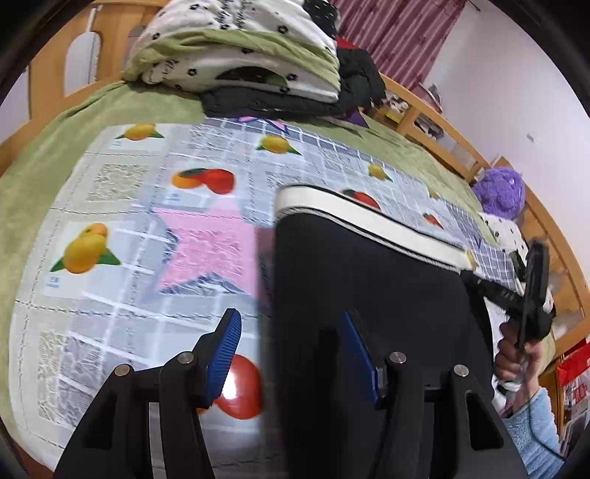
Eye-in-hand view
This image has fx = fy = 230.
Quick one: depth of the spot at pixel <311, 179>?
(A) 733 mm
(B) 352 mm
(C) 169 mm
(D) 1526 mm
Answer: B
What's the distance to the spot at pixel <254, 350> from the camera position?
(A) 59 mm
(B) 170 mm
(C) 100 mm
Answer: B
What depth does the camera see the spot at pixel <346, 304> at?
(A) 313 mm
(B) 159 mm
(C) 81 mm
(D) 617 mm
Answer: B
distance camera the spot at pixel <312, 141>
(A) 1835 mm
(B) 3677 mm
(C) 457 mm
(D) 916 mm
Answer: C
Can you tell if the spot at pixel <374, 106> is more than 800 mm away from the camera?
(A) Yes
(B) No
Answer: A
